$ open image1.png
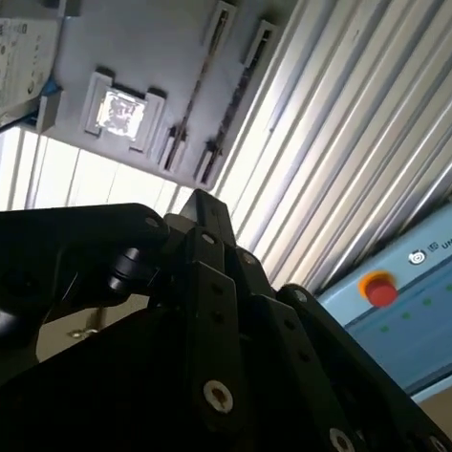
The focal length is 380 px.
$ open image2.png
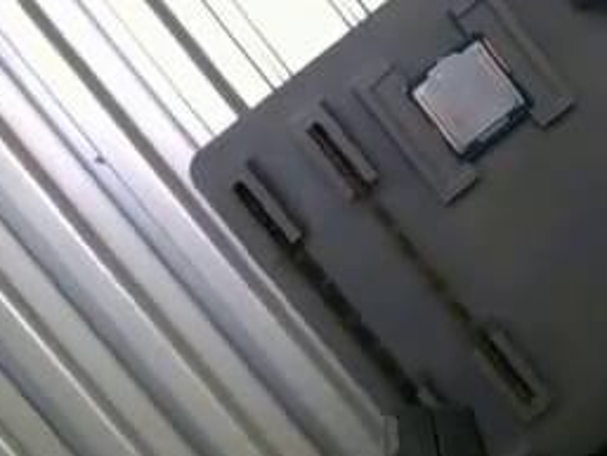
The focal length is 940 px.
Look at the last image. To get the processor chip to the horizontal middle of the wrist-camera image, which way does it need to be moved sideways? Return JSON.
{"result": "left"}
